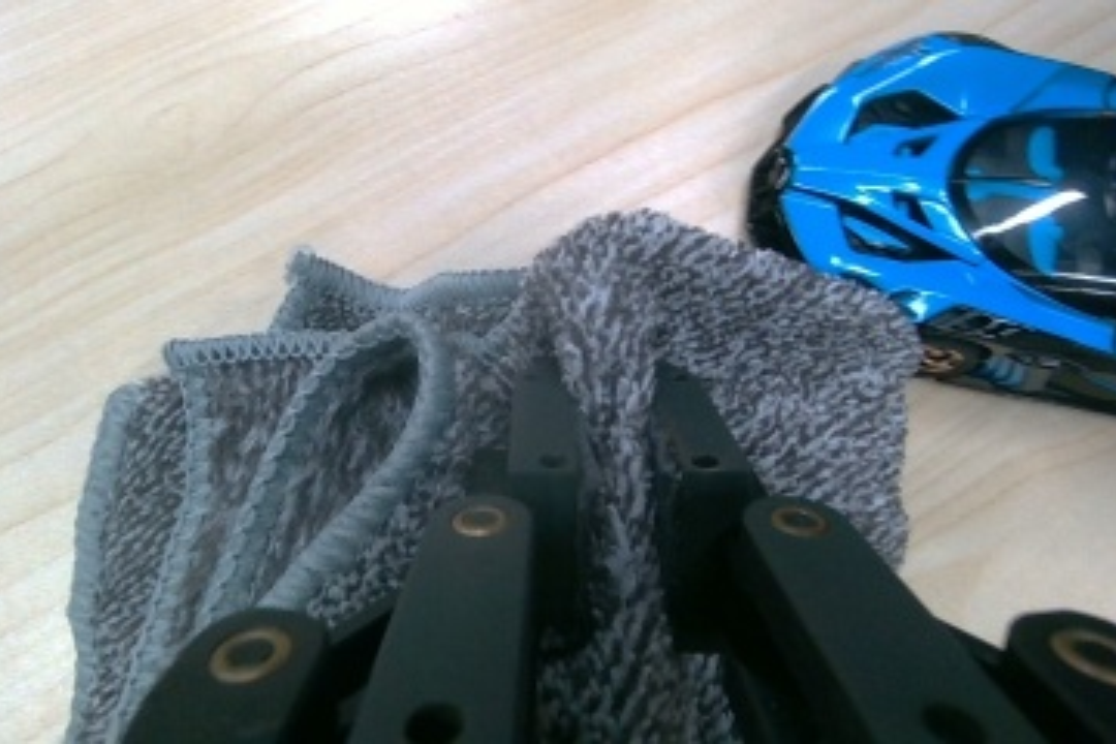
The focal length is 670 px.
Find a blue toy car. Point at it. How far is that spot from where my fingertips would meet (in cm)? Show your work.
Where the fingertips would meet: at (597, 411), depth ≈ 11.2 cm
Blue toy car: at (971, 178), depth ≈ 12.6 cm
Ahead = object depth − fingertip depth = 12.6 − 11.2 = 1.4 cm
Right of the fingertips ≈ 7.2 cm
Down from the fingertips ≈ -4.3 cm
Straight-line distance = √(ahead² + right² + down²) = √(1.4² + 7.2² + (-4.3)²) = 8.5 cm
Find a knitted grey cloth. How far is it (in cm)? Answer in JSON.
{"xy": [283, 457], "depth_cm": 9.1}
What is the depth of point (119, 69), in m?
0.151
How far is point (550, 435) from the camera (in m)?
0.076
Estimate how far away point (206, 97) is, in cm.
15.0
